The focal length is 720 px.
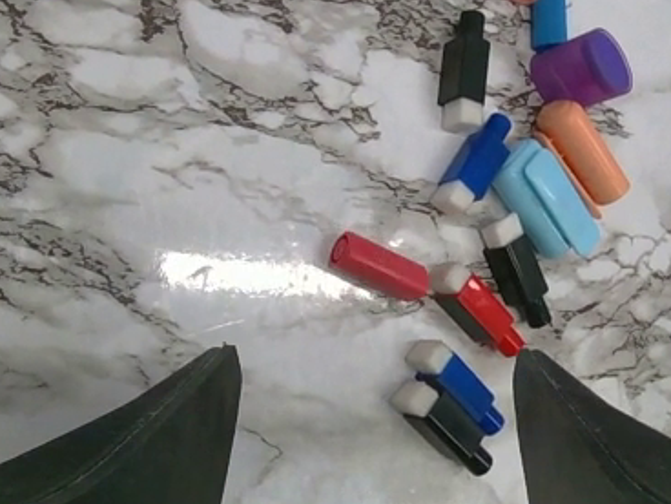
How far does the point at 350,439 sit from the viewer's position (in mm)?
219

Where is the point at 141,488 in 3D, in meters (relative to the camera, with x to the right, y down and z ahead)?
(-0.026, 0.032, 0.097)

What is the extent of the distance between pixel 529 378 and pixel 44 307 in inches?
4.75

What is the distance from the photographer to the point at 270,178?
8.43 inches

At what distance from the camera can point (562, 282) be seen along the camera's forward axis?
265mm

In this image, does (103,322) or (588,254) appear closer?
(103,322)

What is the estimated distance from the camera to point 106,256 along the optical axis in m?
0.19

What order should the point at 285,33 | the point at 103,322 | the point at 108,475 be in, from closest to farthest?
the point at 108,475
the point at 103,322
the point at 285,33

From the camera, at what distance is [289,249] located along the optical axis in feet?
0.71

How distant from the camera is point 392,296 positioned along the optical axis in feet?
0.75

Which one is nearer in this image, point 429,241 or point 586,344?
point 429,241

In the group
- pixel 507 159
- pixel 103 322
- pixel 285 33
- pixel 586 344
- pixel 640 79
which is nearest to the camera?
pixel 103 322

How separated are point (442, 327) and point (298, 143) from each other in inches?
3.03

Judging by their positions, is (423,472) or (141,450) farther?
(423,472)

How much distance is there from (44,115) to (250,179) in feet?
0.18

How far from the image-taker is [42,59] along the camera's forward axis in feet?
0.62

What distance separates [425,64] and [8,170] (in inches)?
5.26

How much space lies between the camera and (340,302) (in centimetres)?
22.1

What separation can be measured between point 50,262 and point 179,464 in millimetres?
91

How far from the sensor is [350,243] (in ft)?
0.70

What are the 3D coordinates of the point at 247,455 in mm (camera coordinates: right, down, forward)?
(-25, 58, 204)

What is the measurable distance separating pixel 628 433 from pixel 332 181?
0.473 ft

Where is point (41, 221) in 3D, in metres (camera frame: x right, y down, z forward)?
(-0.073, -0.007, 0.185)
